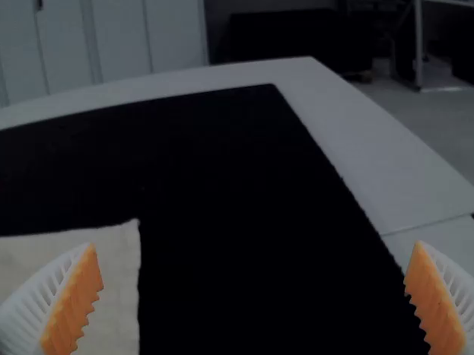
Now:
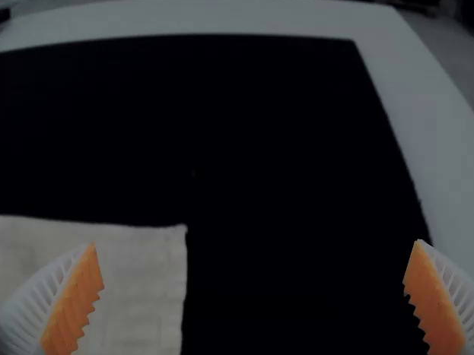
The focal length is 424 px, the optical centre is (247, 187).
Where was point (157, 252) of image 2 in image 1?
[116, 239]
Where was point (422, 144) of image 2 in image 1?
[343, 141]
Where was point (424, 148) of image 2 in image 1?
[344, 143]
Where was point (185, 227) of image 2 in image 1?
[137, 221]
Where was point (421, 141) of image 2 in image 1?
[342, 139]
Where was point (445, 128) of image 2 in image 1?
[364, 128]
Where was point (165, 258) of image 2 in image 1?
[123, 241]
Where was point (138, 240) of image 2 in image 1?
[100, 235]
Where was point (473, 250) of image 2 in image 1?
[406, 197]
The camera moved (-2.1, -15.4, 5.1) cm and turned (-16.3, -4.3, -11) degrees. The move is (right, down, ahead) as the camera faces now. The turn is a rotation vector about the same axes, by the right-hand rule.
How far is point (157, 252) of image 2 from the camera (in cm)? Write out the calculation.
In image 1: (116, 239)
Lens distortion: too large to triangulate
Depth: about 38.6 cm
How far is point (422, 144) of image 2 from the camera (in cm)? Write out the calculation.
In image 1: (343, 141)
Lens distortion: too large to triangulate
Depth: about 53.9 cm
